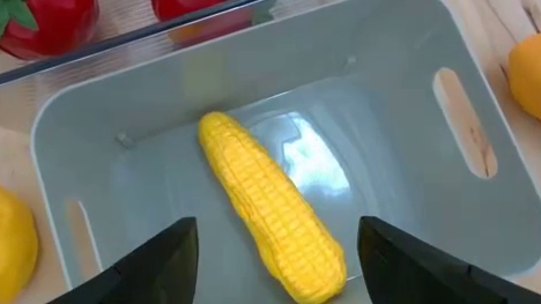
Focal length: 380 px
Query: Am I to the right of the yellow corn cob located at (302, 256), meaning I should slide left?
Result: No
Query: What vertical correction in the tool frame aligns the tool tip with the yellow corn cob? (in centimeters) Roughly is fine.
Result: 5 cm down
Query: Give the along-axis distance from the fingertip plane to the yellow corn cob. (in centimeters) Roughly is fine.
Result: 7 cm
